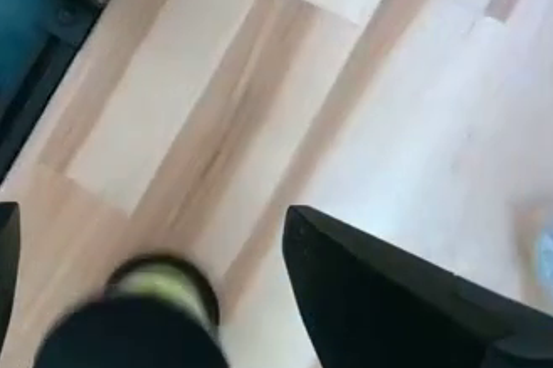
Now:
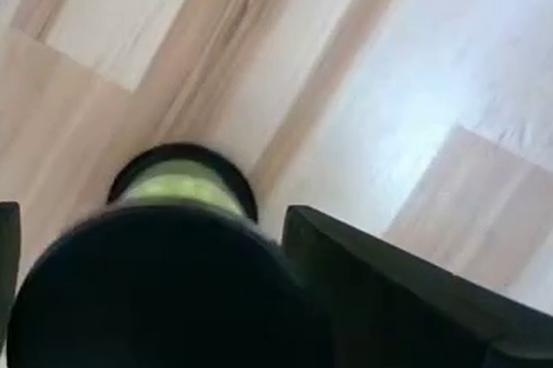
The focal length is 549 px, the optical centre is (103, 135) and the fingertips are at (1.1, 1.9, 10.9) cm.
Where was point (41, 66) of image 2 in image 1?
[60, 193]
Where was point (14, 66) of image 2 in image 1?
[39, 192]
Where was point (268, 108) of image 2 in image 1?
[233, 233]
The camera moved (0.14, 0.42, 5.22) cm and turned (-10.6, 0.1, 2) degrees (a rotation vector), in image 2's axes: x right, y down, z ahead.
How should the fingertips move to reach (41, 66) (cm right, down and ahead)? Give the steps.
Same point in image 1: (60, 193)
Lens distortion: small
Corrected for the turn = (60, 193) rotated by (10.6, -0.1, -2) degrees = (59, 93)
Disparity in y = 93 − 66 = 27 px
Pixels from centre = 93 − 135 = -42 px
Depth = (focal length × move down − pixels from centre × move ahead) / disparity = (549 × 0.42 − (-42) × 5.22) / 27 = (230.58 − (-219.24)) / 27 = 449.82 / 27 = 16.7 cm
Right of the camera = (x − centre x) × depth / focal length = (41 − 103) × 16.7 / 549 = -1.9 cm
Down from the camera = (y − centre y) × depth / focal length = (66 − 135) × 16.7 / 549 = -2.1 cm
From the fingertips = (right, down, depth) − fingertips = (-1.9, -2.1, 16.7) − (1.1, 1.9, 10.9) = (-3.0, -4.0, 5.8) cm
If I closed now, would that point be between the fingertips? no
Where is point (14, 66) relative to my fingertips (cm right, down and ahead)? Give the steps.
Same point in image 1: (39, 192)
Lens distortion: small
Corrected for the turn = (39, 192) rotated by (10.6, -0.1, -2) degrees = (38, 92)
Disparity in y = 92 − 66 = 26 px
Pixels from centre = 92 − 135 = -43 px
Depth = (focal length × move down − pixels from centre × move ahead) / disparity = (549 × 0.42 − (-43) × 5.22) / 26 = (230.58 − (-224.46)) / 26 = 455.04 / 26 = 17.5 cm
Right of the camera = (x − centre x) × depth / focal length = (14 − 103) × 17.5 / 549 = -2.8 cm
Down from the camera = (y − centre y) × depth / focal length = (66 − 135) × 17.5 / 549 = -2.2 cm
From the fingertips = (right, down, depth) − fingertips = (-2.8, -2.2, 17.5) − (1.1, 1.9, 10.9) = (-3.9, -4.1, 6.6) cm
If I closed now, would that point be between the fingertips? no
